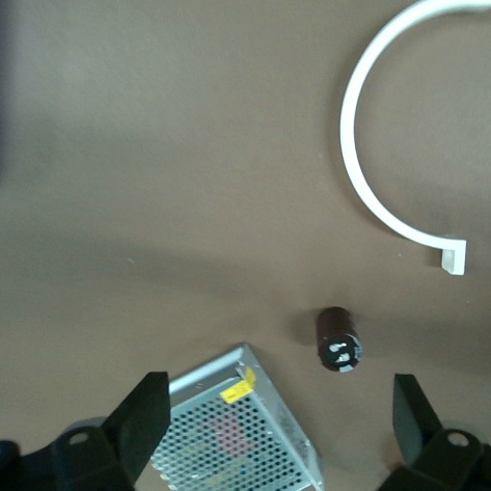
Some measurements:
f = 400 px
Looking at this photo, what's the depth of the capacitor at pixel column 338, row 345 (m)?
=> 0.268 m
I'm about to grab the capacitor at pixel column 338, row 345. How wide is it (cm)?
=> 2.6 cm
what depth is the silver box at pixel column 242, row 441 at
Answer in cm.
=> 29.3 cm
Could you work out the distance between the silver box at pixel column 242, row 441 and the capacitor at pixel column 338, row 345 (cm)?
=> 10.6 cm
